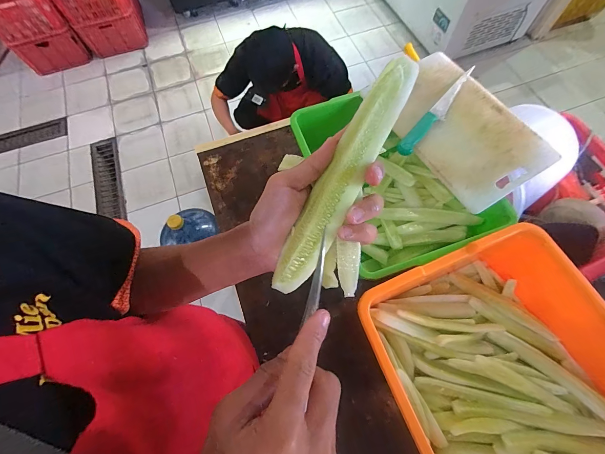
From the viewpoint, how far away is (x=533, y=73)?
1847 millimetres

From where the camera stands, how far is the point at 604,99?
1749 millimetres

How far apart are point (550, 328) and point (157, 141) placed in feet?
6.745

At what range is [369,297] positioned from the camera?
0.441 meters

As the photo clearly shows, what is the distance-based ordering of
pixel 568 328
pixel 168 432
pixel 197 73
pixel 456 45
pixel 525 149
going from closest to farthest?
pixel 168 432
pixel 568 328
pixel 525 149
pixel 456 45
pixel 197 73

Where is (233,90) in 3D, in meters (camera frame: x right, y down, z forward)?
(-0.339, -0.672, 1.408)

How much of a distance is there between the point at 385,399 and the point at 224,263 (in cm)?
43.0

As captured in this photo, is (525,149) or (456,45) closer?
(525,149)

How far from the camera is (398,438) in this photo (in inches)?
19.46

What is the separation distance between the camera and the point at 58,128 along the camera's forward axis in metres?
1.949

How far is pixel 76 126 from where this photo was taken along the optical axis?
74.62 inches

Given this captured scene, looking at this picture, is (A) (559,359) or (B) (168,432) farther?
(A) (559,359)

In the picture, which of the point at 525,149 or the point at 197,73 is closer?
the point at 525,149

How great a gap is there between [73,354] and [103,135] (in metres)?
2.138

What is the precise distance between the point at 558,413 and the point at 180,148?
1980mm

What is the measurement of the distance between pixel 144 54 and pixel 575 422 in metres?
2.819

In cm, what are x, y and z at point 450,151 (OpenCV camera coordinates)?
(28.4, -14.4, 54.8)

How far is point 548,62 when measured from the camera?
185.4cm

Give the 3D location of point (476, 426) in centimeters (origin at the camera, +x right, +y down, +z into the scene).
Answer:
(26.9, 30.8, 43.9)

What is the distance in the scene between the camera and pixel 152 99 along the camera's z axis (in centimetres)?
197.8

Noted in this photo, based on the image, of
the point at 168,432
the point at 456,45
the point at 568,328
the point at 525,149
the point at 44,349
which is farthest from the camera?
the point at 456,45

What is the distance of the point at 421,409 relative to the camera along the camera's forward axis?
444mm

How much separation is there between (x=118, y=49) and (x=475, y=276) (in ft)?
8.794
